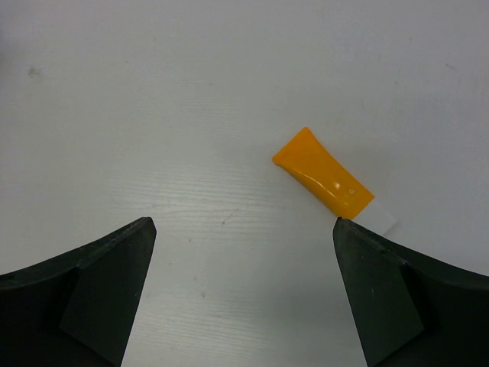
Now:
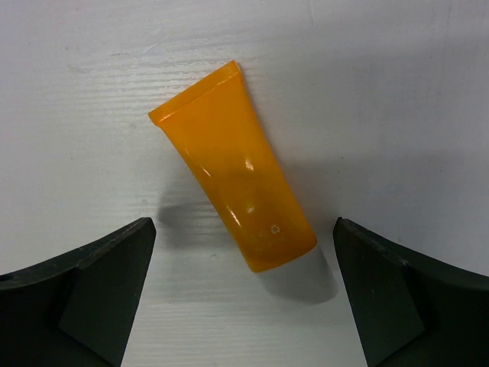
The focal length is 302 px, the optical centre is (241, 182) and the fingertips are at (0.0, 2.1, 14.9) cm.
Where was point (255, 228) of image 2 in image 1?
[342, 193]
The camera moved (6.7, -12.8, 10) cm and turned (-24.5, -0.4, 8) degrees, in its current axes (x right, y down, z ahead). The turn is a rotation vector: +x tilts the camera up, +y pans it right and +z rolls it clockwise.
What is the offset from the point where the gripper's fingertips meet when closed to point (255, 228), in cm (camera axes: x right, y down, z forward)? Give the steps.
Match in image 1: (342, 193)
Lens distortion: small
Corrected for the turn = (342, 193) rotated by (24.5, 0.4, -8) degrees = (345, 41)
Shift in y = 41 − 228 = -187 px
Pixels from centre = 41 − 182 = -141 px
Depth = (focal length × move down − pixels from centre × move ahead) / shift = (302 × (-12.8) − (-141) × 10) / (-187) = (-3865.6 − (-1410)) / (-187) = -2455.6 / (-187) = 13.1 cm
Right of the camera = (x − centre x) × depth / focal length = (255 − 241) × 13.1 / 302 = 0.6 cm
Down from the camera = (y − centre y) × depth / focal length = (228 − 182) × 13.1 / 302 = 2.0 cm
Offset = (right, down, depth) − fingertips = (0.6, 2.0, 13.1) − (0.0, 2.1, 14.9) = (0.6, -0.1, -1.8) cm
If I closed now, would that point be between the fingertips? maybe
